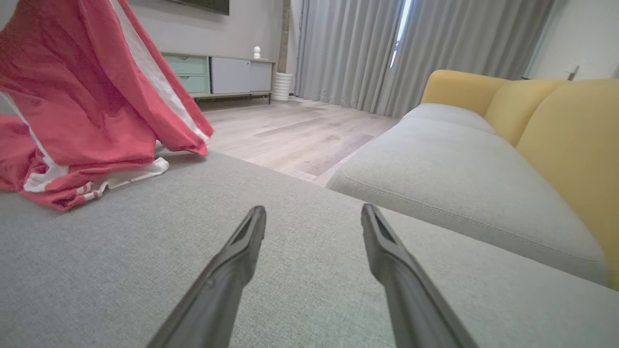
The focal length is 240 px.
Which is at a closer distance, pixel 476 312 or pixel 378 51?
pixel 476 312

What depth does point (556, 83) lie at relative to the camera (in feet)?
3.589

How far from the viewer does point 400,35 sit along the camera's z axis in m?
3.005

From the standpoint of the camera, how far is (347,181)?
0.546m

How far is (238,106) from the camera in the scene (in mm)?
2698

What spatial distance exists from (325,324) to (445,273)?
0.143 meters

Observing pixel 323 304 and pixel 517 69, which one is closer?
pixel 323 304

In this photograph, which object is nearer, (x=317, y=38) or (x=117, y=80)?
(x=117, y=80)

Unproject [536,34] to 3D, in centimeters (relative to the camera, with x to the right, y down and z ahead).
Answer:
(244.6, -172.4, 241.8)

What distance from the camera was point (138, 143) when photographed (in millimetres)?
310

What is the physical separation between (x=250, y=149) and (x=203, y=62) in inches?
44.11

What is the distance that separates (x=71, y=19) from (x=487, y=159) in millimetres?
940

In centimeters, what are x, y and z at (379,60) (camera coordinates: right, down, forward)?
(95.1, -182.3, 322.7)

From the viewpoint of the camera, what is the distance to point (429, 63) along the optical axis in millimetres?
2975

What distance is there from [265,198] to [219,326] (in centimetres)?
26.1

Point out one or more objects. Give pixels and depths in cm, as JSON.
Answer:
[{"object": "striped hem", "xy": [62, 193], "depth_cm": 24.8}]

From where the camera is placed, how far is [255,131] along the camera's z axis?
1.939 meters

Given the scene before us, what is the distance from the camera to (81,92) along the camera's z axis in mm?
289
